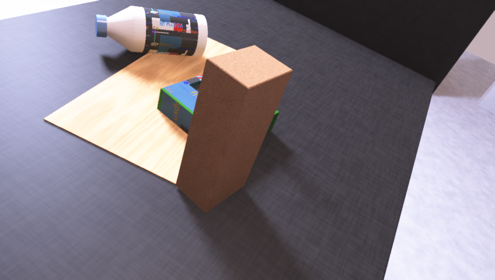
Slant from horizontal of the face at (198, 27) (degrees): 41°
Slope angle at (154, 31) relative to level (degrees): 64°
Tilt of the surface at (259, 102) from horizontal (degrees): 90°
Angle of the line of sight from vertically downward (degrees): 52°
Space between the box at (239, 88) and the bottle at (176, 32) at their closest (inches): 8.4 in
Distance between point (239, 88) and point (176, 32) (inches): 11.8 in
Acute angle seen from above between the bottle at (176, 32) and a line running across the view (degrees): 22°
